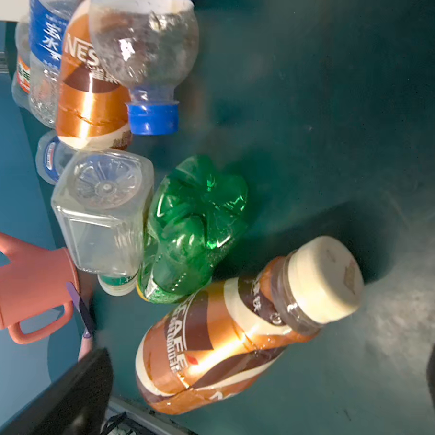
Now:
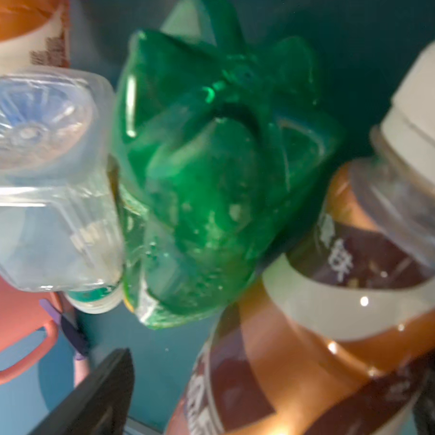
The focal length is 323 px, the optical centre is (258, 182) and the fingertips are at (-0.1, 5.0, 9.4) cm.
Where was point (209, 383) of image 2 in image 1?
[184, 325]
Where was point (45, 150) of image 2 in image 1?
[115, 198]
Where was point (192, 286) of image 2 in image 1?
[174, 280]
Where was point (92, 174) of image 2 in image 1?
[136, 214]
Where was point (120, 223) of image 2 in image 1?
[143, 240]
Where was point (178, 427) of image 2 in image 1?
[158, 336]
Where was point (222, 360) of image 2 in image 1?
[193, 317]
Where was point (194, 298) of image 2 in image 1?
[174, 287]
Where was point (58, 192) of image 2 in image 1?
[118, 221]
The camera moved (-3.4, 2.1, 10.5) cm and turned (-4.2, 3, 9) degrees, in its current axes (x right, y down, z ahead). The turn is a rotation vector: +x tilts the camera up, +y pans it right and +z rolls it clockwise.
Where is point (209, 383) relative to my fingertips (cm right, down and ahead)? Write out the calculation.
Same point in image 1: (184, 325)
Lens distortion: small, but non-square pixels can throw off triangulation
Depth by eye ~ 7.6 cm
Right of the camera ~ -1.2 cm
Down from the camera ~ 4.4 cm
From the fingertips = (right, down, depth) - fingertips = (-1.2, 4.4, 7.6) - (-0.1, 5.0, 9.4) = (-1.1, -0.6, -1.8) cm
Between the fingers? maybe
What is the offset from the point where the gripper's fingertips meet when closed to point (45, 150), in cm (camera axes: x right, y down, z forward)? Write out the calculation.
Same point in image 1: (115, 198)
Lens distortion: small
Without the rotation = (115, 198) rotated by (4.2, -3, -9) degrees = (97, 198)
Parallax in x = 97 - 45 = 52 px
Pixels from centre = 97 - 258 = -161 px
Depth = (focal length * move right - pixels from centre * move ahead) / parallax = (323 * (-3.4) - (-161) * 10.5) / 52 = (-1098.2 - (-1690.5)) / 52 = 592.3 / 52 = 11.4 cm
Right of the camera = (x - centre x) * depth / focal length = (45 - 258) * 11.4 / 323 = -7.5 cm
Down from the camera = (y - centre y) * depth / focal length = (150 - 182) * 11.4 / 323 = -1.1 cm
From the fingertips = (right, down, depth) - fingertips = (-7.5, -1.1, 11.4) - (-0.1, 5.0, 9.4) = (-7.4, -6.1, 2.0) cm
Between the fingers? no
